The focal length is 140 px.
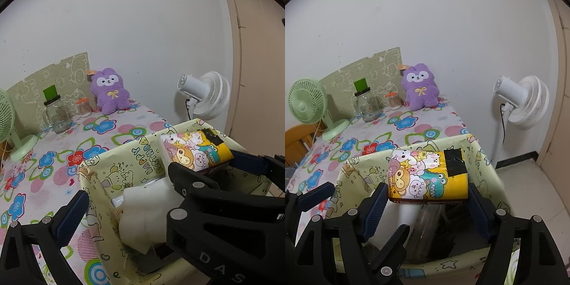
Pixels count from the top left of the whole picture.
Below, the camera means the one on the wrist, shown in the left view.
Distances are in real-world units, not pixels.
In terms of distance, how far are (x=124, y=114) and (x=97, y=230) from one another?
444 mm

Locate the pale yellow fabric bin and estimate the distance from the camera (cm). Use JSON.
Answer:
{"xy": [121, 153], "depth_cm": 16.7}

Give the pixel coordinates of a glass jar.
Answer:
(55, 116)

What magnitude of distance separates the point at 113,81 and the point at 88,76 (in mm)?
141

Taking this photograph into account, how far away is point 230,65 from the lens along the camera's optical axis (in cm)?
78.7

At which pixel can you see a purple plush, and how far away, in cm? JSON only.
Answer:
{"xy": [109, 91], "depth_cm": 48.8}

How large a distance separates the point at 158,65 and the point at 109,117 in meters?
0.405

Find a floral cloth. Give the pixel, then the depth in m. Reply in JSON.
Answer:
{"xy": [55, 157], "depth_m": 0.335}

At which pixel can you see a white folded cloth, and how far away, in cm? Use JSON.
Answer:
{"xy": [149, 209], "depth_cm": 12.1}

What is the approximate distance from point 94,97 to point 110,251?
627mm

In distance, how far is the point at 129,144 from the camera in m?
0.171

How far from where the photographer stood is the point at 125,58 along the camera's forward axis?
550 mm

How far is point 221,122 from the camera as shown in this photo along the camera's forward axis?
107.6 cm

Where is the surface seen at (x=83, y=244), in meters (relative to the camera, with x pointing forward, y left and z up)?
(0.149, 0.093, -0.155)

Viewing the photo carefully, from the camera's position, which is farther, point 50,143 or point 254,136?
point 254,136

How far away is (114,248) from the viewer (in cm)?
8.6

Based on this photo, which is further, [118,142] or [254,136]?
[254,136]

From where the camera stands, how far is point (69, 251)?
13.7 cm

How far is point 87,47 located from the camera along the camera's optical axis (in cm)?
44.9

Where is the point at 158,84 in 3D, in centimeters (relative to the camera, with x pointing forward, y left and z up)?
(69.9, -8.9, 32.2)

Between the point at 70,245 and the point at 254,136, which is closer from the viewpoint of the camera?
the point at 70,245

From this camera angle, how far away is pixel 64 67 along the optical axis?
0.453 m
